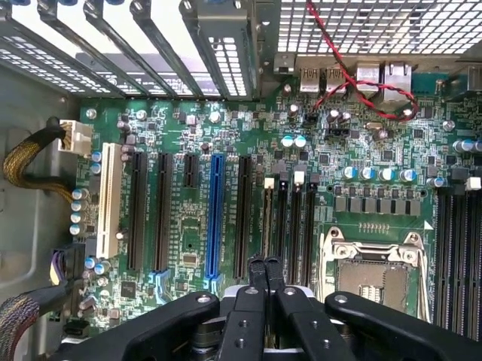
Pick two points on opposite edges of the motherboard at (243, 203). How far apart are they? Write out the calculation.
Physical span ≈ 27.0 cm
Edges: (74, 210), (438, 197)
Apparent span = √((438 − 74)² + (210 − 197)²) = 364 px
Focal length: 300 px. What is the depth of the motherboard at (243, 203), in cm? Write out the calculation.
Depth = focal length × physical span / apparent span = 300 × 27.0 / 364 = 22.3 cm
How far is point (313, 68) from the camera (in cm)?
20.3
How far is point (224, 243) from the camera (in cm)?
22.4
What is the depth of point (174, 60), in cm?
15.9
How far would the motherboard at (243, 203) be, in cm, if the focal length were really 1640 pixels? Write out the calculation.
Depth = focal length × physical span / apparent span = 1640 × 27.0 / 364 = 121.6 cm
